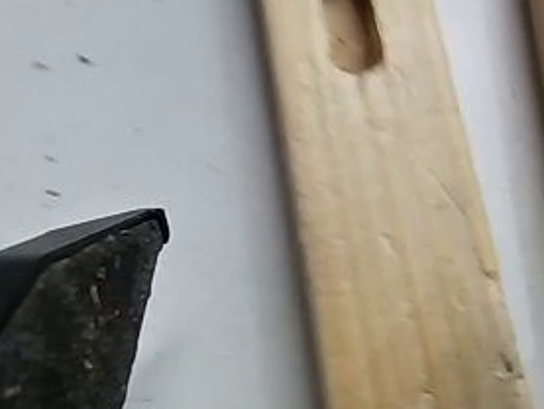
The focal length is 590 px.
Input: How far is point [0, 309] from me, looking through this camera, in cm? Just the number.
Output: 6.5
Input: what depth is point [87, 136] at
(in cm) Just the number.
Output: 13.5
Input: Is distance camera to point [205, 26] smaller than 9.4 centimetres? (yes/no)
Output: no
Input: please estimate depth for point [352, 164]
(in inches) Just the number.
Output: 4.4
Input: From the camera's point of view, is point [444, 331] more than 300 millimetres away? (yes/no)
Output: no
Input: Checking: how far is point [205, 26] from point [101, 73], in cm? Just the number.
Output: 2.6
